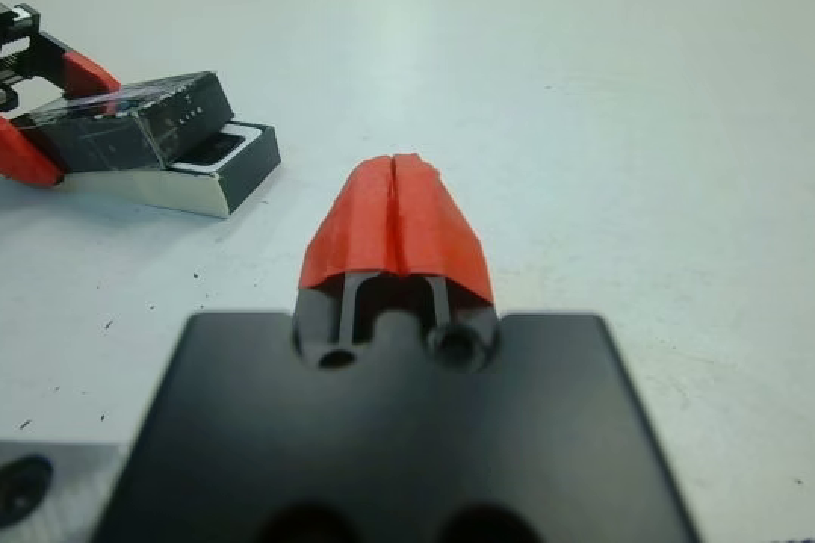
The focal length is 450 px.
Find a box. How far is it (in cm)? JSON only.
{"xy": [141, 126], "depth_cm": 18.0}
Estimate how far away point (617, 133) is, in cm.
23.3
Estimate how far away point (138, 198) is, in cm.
21.0
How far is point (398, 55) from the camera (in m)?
0.345
